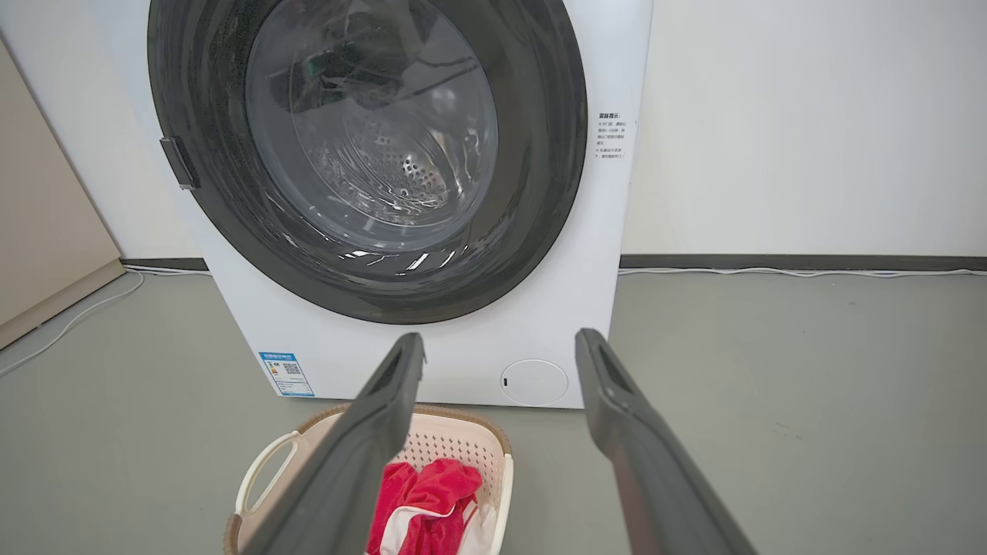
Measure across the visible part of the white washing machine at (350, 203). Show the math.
True span ≈ 61.5 cm
Endpoints: (179, 203), (624, 203)
Apparent span = 624 - 179 = 445 px
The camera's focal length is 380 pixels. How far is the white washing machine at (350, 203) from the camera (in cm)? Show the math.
Depth = focal length * true span / apparent span = 380 * 61.5 / 445 = 52.5 cm
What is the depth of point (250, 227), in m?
0.522
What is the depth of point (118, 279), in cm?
137.3
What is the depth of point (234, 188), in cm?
49.9
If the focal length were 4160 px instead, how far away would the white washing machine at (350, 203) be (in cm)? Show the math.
Depth = focal length * true span / apparent span = 4160 * 61.5 / 445 = 574.9 cm
